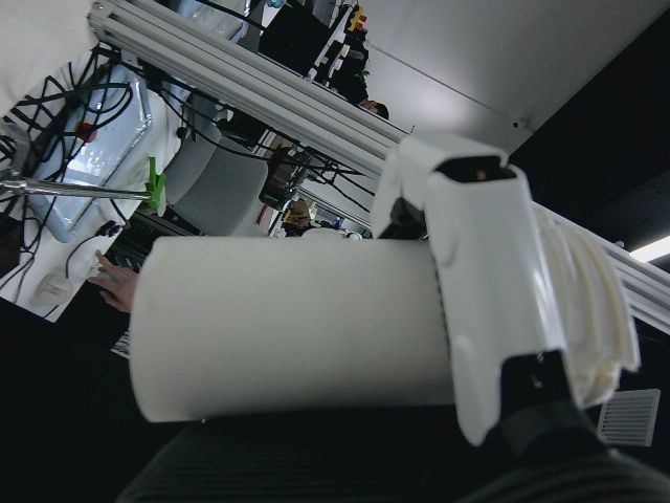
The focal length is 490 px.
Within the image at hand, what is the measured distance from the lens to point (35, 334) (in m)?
0.587

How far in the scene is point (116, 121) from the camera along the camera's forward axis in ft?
2.726

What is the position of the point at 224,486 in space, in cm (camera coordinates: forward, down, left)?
(9.6, 4.6, 2.2)

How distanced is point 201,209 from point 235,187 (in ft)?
0.528

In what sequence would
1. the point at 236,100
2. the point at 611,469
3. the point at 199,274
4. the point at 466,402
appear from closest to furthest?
the point at 611,469, the point at 466,402, the point at 199,274, the point at 236,100

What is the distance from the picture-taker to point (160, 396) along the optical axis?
0.381 ft

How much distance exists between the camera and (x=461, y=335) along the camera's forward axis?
0.313 feet

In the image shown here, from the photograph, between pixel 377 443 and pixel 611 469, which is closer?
pixel 611 469

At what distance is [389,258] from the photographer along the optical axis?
0.127 m

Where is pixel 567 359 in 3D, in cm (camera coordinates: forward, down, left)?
(8.7, 1.9, -4.2)

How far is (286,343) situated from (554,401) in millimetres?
58

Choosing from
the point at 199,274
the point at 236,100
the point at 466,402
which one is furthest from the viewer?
the point at 236,100

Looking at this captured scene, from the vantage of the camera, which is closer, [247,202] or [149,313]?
[149,313]

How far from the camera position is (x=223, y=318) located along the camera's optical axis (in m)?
0.114

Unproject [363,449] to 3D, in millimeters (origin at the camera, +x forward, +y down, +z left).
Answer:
(109, 43, -6)

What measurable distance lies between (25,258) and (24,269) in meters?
0.030

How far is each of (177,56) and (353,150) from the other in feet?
0.728

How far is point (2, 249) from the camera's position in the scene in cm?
62.4

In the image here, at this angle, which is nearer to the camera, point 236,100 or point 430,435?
point 430,435

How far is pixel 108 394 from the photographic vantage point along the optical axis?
1.867 ft

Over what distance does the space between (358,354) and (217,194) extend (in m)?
1.934

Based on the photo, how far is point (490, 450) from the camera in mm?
90

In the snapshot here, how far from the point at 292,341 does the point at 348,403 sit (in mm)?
21
